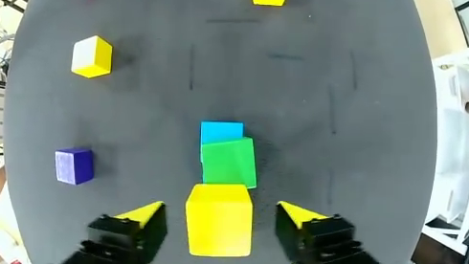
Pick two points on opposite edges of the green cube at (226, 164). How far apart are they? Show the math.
True size ≈ 2.9 cm
Edge pixels: (203, 166), (253, 162)
Apparent size = √((253 - 203)² + (166 - 162)²) = 50 px
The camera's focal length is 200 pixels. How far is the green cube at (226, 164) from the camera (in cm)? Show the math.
Distance = focal length × true size / apparent size = 200 × 2.9 / 50 = 11.6 cm
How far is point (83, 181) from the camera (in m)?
0.154
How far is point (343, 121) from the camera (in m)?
0.170
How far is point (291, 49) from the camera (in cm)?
16.8
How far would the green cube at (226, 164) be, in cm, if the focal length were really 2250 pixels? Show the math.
Distance = focal length × true size / apparent size = 2250 × 2.9 / 50 = 130.5 cm
